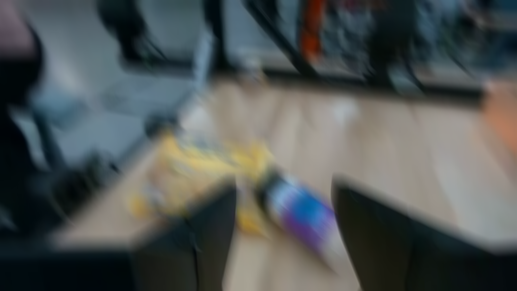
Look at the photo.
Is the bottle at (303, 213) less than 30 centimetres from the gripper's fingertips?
yes
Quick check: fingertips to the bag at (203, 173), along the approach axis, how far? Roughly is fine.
16 centimetres forward.
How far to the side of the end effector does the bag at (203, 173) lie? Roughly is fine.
I'd say 7 centimetres to the left.
